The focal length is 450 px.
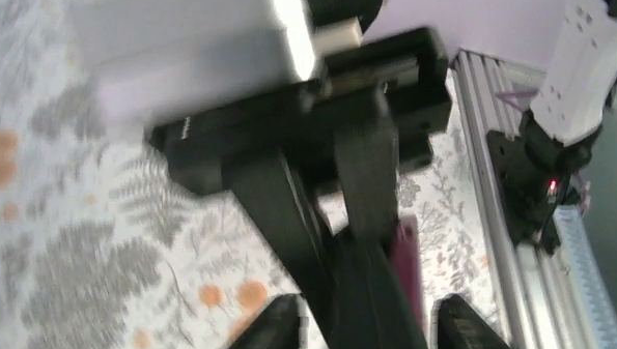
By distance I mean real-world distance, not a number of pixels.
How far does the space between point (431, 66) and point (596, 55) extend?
1.048 ft

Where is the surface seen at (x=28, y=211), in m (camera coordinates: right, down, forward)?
(-0.265, 0.035, 0.460)

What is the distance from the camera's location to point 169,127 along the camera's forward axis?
0.470 ft

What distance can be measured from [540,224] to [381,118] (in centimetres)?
50.9

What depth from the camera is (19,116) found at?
1.732 feet

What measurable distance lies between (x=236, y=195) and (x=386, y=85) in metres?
0.059

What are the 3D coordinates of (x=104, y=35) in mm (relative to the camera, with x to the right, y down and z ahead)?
(-38, -26, 87)

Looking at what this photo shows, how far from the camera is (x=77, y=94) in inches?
22.17

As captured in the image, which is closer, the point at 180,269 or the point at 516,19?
the point at 180,269

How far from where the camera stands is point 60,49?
23.85 inches

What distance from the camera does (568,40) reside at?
39.0 centimetres

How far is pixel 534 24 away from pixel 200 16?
2.721ft

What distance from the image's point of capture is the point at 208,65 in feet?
0.280

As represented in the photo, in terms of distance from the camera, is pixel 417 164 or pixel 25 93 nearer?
pixel 417 164

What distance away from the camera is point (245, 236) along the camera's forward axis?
1.594ft

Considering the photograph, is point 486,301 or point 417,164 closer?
point 417,164

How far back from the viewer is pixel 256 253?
477mm

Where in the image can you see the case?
(381, 325)
